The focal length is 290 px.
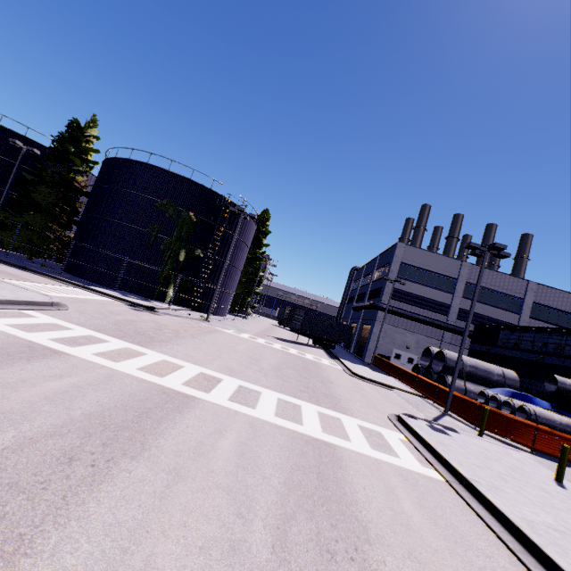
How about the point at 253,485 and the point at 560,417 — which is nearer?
the point at 253,485

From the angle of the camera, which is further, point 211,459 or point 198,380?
point 198,380

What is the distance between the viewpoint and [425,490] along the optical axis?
6418mm

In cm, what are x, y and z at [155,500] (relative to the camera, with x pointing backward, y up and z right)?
(-373, -281, -169)

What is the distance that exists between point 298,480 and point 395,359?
31.7 meters

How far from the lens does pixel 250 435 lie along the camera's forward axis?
636 centimetres

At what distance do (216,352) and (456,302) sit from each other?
31105 mm

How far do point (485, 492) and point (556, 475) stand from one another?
5422 millimetres

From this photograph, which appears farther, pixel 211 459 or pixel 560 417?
pixel 560 417

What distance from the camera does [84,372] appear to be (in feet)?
22.7

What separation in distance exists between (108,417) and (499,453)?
12971 millimetres

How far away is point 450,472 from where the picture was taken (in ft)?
25.5

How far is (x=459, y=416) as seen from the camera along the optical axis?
622 inches

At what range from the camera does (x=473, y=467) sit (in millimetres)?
8102

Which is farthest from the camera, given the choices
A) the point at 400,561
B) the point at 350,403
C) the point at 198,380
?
the point at 350,403

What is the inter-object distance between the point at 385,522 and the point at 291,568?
7.44ft

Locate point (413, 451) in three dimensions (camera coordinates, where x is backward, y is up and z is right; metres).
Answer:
(-8.75, -5.07, 3.92)

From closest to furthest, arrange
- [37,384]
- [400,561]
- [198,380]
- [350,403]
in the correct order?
[400,561] < [37,384] < [198,380] < [350,403]

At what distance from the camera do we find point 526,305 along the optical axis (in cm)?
3372

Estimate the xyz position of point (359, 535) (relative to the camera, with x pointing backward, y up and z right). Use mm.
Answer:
(-4281, -3753, 1104)

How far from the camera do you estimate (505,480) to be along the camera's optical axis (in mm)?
7914

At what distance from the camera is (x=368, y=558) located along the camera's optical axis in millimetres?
3891

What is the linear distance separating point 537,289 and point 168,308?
41.2 meters
